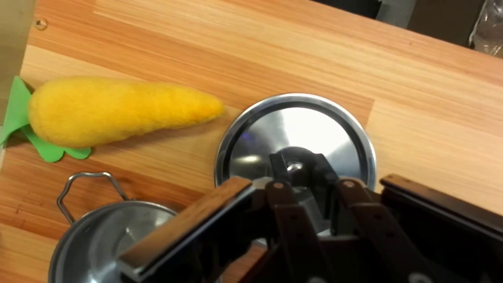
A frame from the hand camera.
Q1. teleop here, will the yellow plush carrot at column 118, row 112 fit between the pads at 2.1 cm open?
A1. No.

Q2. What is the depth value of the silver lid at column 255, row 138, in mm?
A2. 180 mm.

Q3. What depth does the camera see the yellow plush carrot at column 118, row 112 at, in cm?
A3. 15.8 cm.

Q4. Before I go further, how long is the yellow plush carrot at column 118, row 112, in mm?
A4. 102 mm.

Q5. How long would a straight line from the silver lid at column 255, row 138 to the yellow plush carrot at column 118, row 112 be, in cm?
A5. 8.0 cm.

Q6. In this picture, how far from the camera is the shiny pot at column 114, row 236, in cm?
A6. 18.7 cm.

